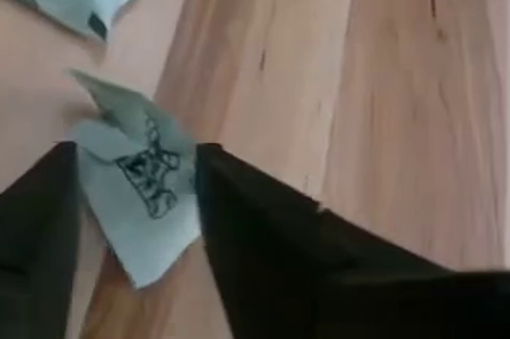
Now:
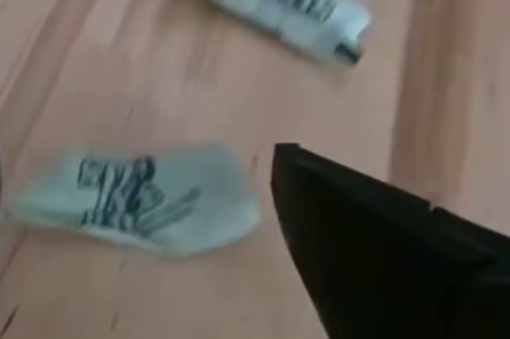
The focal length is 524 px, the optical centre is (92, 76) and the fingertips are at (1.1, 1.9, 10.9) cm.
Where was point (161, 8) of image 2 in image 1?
out of view
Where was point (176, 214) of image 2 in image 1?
out of view
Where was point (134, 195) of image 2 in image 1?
out of view
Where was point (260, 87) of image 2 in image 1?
[10, 64]
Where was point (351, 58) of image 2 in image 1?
[102, 32]
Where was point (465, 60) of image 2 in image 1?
[242, 28]
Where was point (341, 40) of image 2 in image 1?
[93, 13]
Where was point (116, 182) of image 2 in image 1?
out of view
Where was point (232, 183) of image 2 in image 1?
out of view
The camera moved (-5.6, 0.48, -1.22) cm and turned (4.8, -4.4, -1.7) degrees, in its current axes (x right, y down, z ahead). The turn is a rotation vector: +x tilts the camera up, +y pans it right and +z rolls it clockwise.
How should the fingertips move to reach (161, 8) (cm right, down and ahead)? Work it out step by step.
In image 1: out of view, so can't triangulate
Depth by eye ≈ 15.4 cm
Right of the camera = (x - centre x) × depth / focal length = (161 - 92) × 15.4 / 524 = 2.0 cm
Down from the camera = (y - centre y) × depth / focal length = (8 - 76) × 15.4 / 524 = -2.0 cm
From the fingertips = (right, down, depth) - fingertips = (2.0, -2.0, 15.4) - (1.1, 1.9, 10.9) = (0.9, -3.9, 4.5) cm
Between the fingers? no
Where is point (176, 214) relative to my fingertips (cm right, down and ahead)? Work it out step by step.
In image 1: out of view, so can't triangulate
Depth by eye ≈ 11.8 cm
Right of the camera = (x - centre x) × depth / focal length = (176 - 92) × 11.8 / 524 = 1.9 cm
Down from the camera = (y - centre y) × depth / focal length = (214 - 76) × 11.8 / 524 = 3.1 cm
From the fingertips = (right, down, depth) - fingertips = (1.9, 3.1, 11.8) - (1.1, 1.9, 10.9) = (0.8, 1.2, 0.9) cm
Between the fingers? maybe
